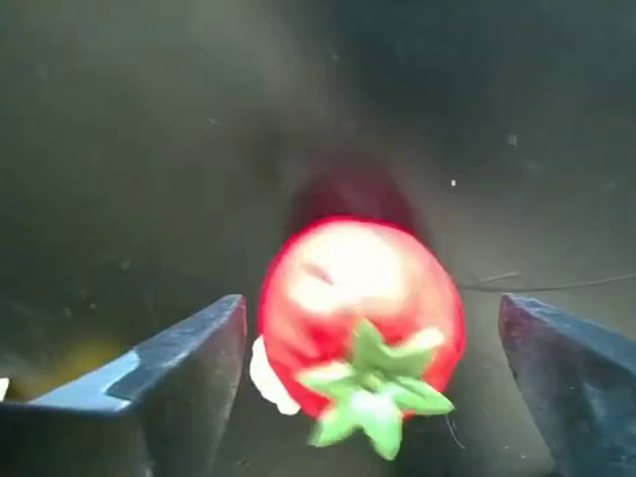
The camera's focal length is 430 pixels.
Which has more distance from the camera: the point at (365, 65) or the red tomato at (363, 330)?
The point at (365, 65) lies farther out.

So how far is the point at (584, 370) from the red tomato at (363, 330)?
About 5.8 centimetres apart.

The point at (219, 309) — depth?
Approximately 9.4 centimetres.

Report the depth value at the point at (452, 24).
The depth is 14.8 centimetres.

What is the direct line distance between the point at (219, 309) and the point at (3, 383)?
It comes to 19.2 centimetres.

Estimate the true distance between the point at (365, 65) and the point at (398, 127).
Estimated: 2.6 centimetres.

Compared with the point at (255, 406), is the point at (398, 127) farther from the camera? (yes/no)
no

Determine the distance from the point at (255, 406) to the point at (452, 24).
18.9 centimetres

